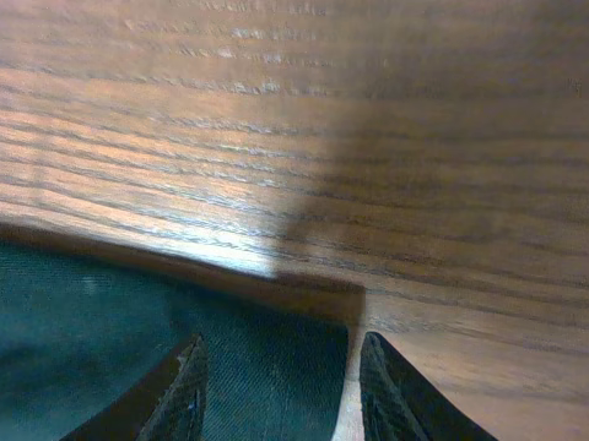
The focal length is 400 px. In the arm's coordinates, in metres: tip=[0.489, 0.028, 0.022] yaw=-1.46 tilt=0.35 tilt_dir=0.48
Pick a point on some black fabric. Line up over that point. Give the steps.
Black fabric: at (34, 330)
Where the gripper would land: (295, 322)
Gap right in the picture ~ -0.092 m
Gap up in the picture ~ -0.009 m
Picture right, in the arm's axes = (cos(yaw), sin(yaw)) = (cos(-1.46), sin(-1.46)) = (0.111, -0.994)
Picture up, in the arm's axes = (-sin(yaw), cos(yaw)) = (0.994, 0.111)
Move = gap right * picture right + gap up * picture up = -0.092 * (0.111, -0.994) + (-0.009) * (0.994, 0.111) = (-0.019, 0.090) m
Target = tip + move = (0.489, 0.028) + (-0.019, 0.090) = (0.470, 0.118) m
Distance to move = sqrt((-0.019)**2 + 0.090**2) = 0.092 m
Lined up before moving (within 0.02 m)? 0.092 >= 0.02, so no
